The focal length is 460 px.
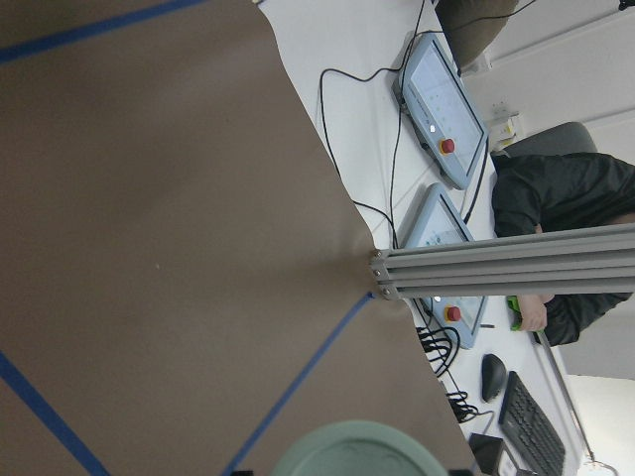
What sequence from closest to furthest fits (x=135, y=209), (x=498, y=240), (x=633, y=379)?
(x=135, y=209)
(x=498, y=240)
(x=633, y=379)

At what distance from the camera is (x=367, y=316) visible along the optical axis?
1.965 feet

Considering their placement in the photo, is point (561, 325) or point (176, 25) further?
point (561, 325)

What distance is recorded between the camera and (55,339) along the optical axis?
338mm

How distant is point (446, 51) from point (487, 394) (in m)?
0.78

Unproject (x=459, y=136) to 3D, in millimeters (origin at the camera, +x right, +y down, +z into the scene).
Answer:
(315, -229, 1020)

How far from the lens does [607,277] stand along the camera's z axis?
444mm

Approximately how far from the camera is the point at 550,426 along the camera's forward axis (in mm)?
1275

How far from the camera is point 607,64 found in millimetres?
1997

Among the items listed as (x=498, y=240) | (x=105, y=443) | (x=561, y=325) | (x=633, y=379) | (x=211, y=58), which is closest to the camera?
(x=105, y=443)

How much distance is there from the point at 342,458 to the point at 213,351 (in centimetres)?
27.8

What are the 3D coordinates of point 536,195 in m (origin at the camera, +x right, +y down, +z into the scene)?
(0.548, -0.110, 1.153)

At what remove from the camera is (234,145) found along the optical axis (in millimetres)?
476

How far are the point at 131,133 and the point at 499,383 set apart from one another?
0.97m

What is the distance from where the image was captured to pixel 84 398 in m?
0.35

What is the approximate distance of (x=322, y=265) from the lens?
549mm

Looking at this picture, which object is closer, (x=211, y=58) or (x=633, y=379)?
(x=211, y=58)

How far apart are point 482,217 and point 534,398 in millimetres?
529

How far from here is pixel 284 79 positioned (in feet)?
1.76

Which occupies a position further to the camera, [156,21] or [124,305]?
[156,21]

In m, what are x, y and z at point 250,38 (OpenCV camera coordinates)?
(-0.074, -0.223, 0.508)

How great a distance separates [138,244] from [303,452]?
27.2 cm

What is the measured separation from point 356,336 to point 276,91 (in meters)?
0.31
